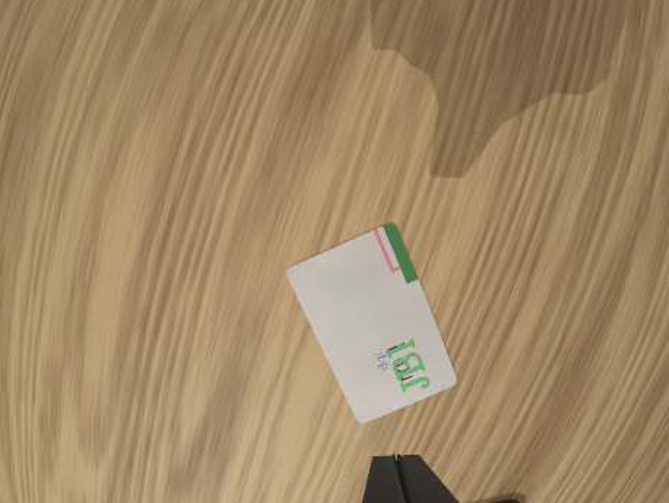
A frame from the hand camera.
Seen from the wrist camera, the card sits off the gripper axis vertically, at 13mm up.
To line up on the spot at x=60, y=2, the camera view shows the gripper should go up.
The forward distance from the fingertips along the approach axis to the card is 93mm.
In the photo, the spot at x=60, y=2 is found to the left of the gripper.
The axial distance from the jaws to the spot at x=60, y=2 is 93mm.
